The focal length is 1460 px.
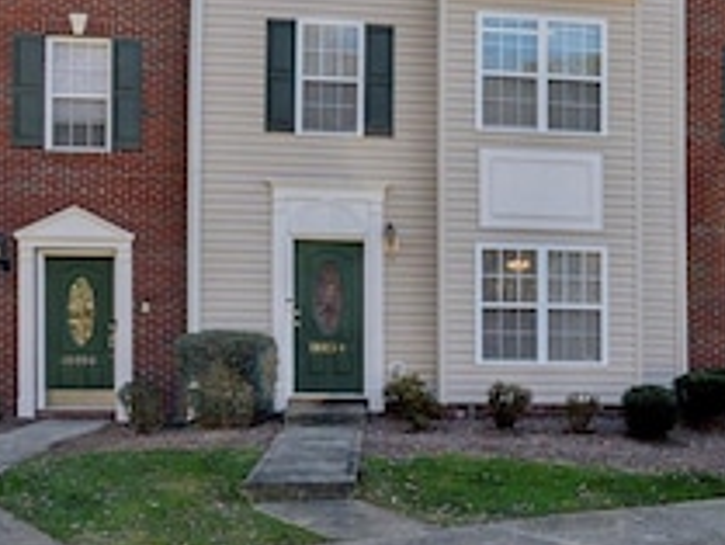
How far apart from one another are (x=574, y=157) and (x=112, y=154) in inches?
231

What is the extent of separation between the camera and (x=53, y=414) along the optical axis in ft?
62.7

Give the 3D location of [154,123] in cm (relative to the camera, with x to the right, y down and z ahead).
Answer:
(-262, -193, 1924)

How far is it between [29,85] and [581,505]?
973 centimetres

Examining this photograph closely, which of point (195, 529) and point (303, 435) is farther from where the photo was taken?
point (303, 435)

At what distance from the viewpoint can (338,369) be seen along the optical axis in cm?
1913

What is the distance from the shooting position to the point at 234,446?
15681mm

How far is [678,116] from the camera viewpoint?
63.5 ft

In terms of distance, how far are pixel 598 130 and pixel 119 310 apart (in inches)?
256

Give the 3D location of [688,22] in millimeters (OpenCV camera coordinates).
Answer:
(4465, -3432, 19501)

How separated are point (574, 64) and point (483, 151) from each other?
1.68 metres

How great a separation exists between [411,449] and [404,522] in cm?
349

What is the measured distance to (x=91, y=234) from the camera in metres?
19.1

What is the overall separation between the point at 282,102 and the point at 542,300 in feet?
13.8

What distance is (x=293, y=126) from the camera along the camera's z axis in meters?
19.0

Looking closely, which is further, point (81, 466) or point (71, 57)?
point (71, 57)

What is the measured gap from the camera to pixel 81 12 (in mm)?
19143

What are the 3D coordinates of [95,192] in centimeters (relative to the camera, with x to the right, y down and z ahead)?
(-331, -103, 1917)

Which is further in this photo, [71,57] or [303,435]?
[71,57]

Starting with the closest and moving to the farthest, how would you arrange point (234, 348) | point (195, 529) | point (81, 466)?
point (195, 529), point (81, 466), point (234, 348)

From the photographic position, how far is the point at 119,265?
754 inches

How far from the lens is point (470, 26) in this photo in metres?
18.7

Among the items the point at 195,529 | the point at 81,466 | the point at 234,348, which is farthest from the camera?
the point at 234,348
